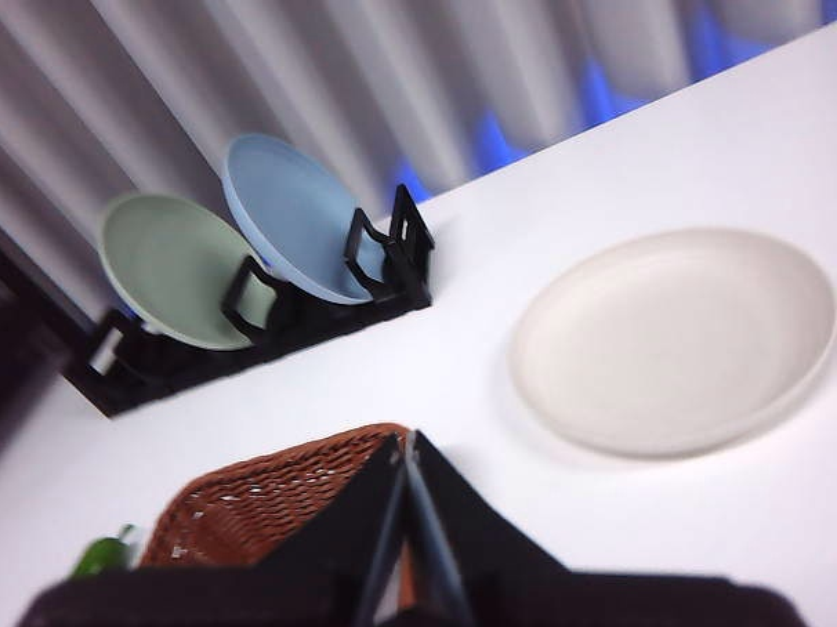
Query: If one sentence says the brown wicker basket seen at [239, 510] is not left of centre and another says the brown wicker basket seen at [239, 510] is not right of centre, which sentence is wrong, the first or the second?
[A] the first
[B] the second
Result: A
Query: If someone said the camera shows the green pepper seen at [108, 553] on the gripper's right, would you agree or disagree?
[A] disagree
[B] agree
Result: A
